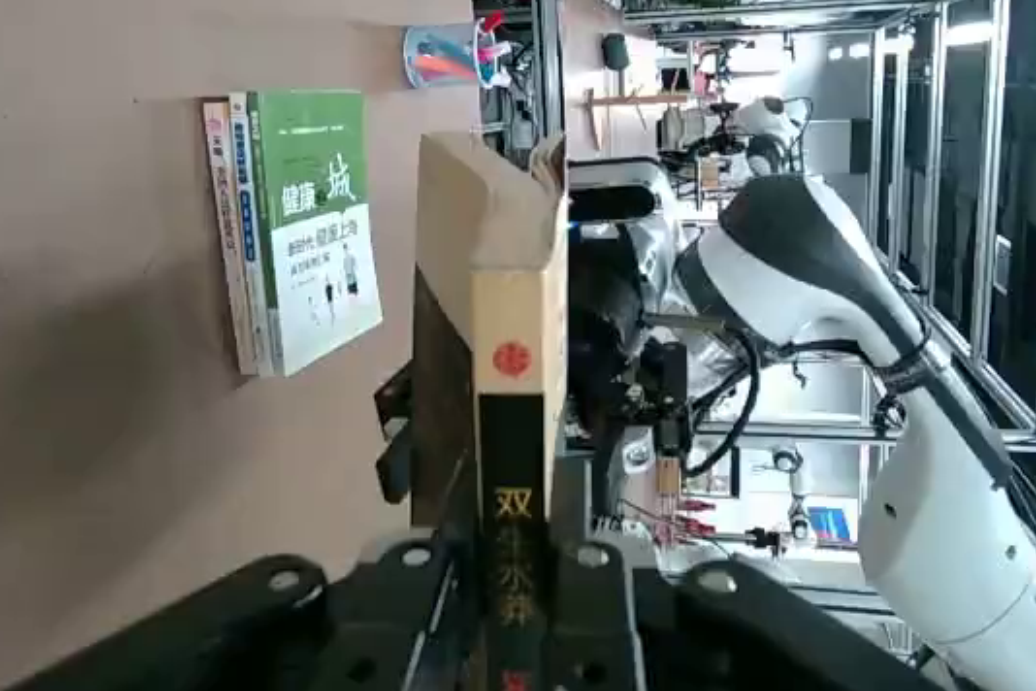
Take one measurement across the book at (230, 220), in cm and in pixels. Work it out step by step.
True size ≈ 22.6 cm
Opposite edges: (213, 101), (252, 372)
Size in pixels = √((252 − 213)² + (372 − 101)²) = 274 px
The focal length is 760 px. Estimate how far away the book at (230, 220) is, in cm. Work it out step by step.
Depth = focal length × true size ÷ size in pixels = 760 × 22.6 ÷ 274 = 62.7 cm
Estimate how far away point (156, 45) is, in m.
0.545
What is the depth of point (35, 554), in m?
0.449
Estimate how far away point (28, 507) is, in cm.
44.5
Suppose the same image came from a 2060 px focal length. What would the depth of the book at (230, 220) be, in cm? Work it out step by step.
Depth = focal length × true size ÷ size in pixels = 2060 × 22.6 ÷ 274 = 169.9 cm
